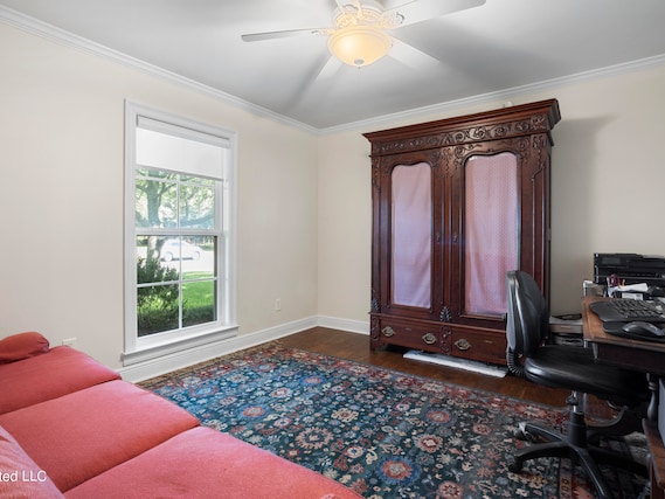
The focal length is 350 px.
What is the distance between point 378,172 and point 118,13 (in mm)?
2518

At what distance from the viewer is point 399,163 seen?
359 centimetres

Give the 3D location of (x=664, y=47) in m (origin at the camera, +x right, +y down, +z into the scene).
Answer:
(2.52, -1.54, 2.75)

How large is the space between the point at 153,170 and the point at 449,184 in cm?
269

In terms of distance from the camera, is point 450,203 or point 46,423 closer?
point 46,423

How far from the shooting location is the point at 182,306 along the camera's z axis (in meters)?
3.25

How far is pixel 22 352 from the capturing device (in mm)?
1899

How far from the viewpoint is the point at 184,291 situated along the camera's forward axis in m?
3.25

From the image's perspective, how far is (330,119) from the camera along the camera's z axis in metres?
4.28

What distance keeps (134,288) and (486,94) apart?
12.3 ft

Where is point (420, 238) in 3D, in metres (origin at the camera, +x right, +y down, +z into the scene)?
(0.87, -0.11, 3.50)

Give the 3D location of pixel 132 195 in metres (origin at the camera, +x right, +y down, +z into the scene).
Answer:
(-1.63, -0.44, 2.75)

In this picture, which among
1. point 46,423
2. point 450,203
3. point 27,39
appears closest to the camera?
point 46,423

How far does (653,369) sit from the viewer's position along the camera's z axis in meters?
1.22

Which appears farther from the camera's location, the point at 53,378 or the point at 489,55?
the point at 489,55

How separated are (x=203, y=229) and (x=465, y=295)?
8.50ft

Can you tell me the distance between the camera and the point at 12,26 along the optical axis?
2.14m

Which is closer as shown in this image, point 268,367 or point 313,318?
point 268,367

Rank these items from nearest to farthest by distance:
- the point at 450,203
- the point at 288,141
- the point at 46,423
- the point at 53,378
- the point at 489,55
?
the point at 46,423 < the point at 53,378 < the point at 489,55 < the point at 450,203 < the point at 288,141

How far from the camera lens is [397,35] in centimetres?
253

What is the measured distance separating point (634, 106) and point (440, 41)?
1.82 m

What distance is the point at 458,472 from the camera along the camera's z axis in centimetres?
176

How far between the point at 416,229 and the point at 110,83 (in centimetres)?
294
